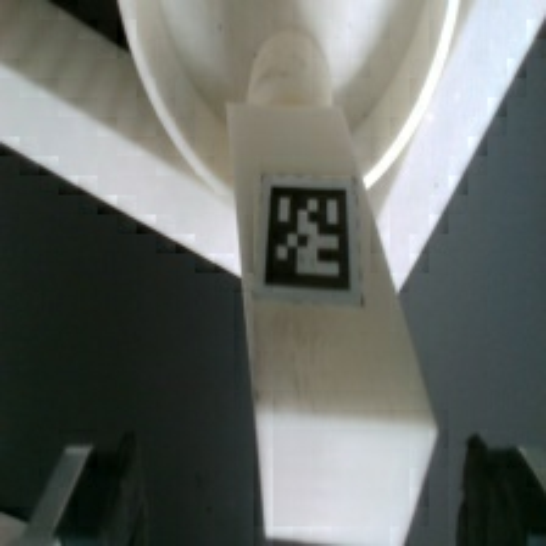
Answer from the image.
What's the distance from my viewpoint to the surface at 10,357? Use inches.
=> 9.7 inches
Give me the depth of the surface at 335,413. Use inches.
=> 3.0 inches
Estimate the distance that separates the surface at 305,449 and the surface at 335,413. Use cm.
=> 0.9 centimetres
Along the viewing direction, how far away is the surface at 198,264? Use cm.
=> 20.3 centimetres
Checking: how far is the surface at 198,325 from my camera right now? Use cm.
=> 22.3 centimetres
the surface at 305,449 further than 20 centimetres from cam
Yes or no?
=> No
